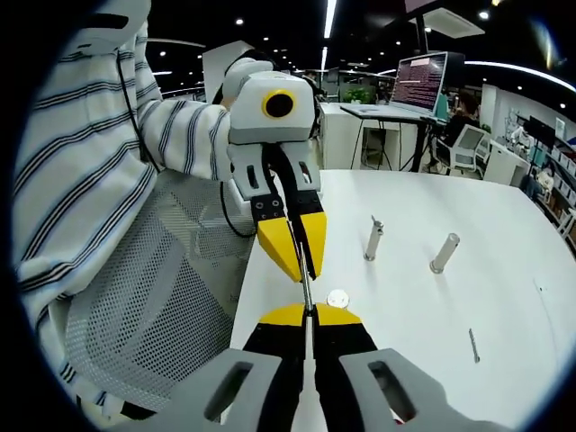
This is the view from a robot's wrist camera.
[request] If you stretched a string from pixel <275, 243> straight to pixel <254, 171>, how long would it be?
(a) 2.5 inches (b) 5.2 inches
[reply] a
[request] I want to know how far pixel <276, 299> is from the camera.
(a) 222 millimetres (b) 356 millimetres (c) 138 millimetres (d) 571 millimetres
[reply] a
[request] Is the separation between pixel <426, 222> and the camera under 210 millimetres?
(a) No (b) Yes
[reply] a
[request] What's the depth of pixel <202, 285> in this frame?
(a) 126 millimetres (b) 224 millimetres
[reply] b
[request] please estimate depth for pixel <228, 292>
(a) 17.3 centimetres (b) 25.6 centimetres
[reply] b
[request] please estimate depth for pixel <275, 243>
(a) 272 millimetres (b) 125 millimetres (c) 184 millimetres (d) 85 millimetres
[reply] b
